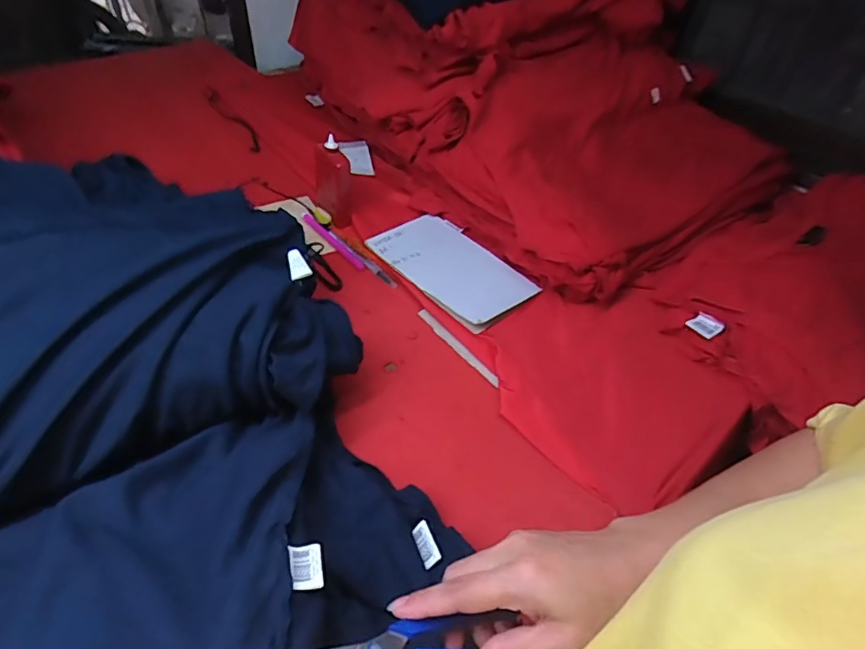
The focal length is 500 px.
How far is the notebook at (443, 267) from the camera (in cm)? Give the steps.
Opposite edges: (366, 240), (540, 291)
Actual size ≈ 23.4 cm
Apparent size = sqrt((540 - 366)^2 + (291 - 240)^2) = 181 px
Distance = focal length * actual size / apparent size = 500 * 23.4 / 181 = 64.6 cm
